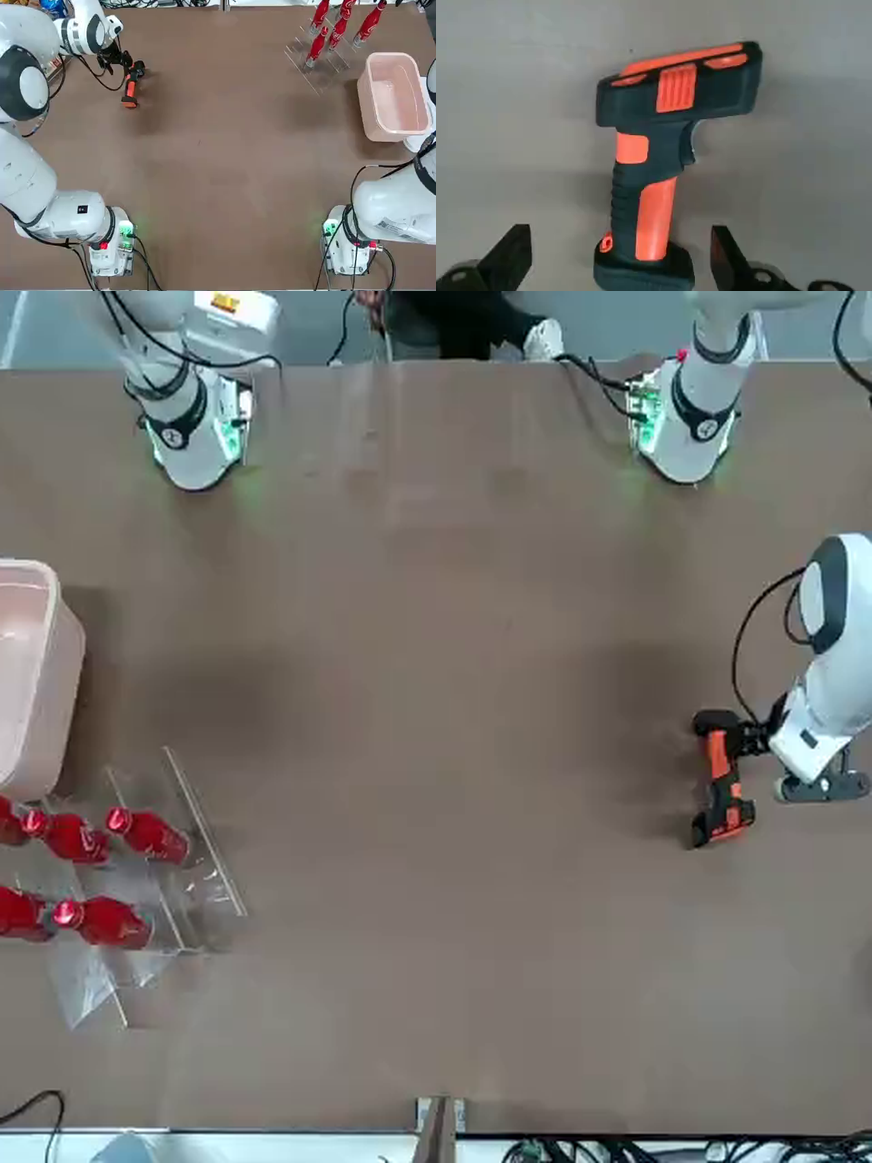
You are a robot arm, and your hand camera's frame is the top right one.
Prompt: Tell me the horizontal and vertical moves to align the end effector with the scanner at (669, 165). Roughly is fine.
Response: Right: 27mm, up: 21mm.

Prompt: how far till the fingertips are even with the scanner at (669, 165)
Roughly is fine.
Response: 52mm.

